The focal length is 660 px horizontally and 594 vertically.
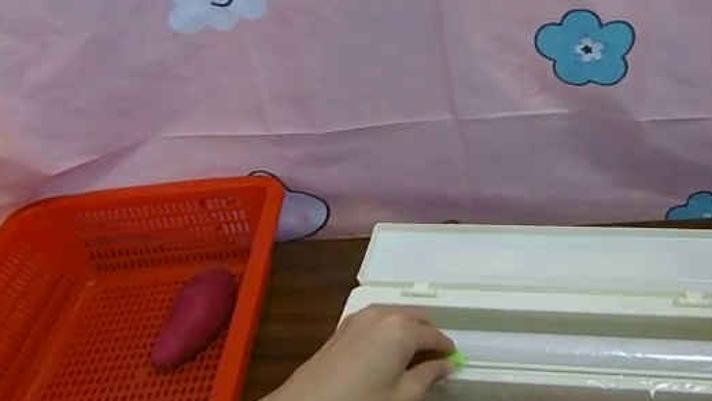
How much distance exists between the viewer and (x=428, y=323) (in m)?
0.451

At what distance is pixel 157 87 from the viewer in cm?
65.9

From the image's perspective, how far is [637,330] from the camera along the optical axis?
48.1 cm

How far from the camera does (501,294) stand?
1.738ft

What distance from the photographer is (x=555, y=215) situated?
67.9 cm

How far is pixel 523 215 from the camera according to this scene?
68.9cm

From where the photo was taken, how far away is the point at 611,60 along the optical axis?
1.732ft

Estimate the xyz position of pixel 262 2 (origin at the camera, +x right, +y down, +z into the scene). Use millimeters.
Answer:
(-77, -187, 578)

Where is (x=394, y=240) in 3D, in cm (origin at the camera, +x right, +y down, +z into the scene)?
(3.6, 4.0, 59.8)

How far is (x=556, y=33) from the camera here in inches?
20.84

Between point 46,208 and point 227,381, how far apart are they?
34.0 centimetres

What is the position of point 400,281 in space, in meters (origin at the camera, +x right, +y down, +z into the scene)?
(0.038, 0.076, 0.563)

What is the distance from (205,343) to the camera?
63.9 centimetres
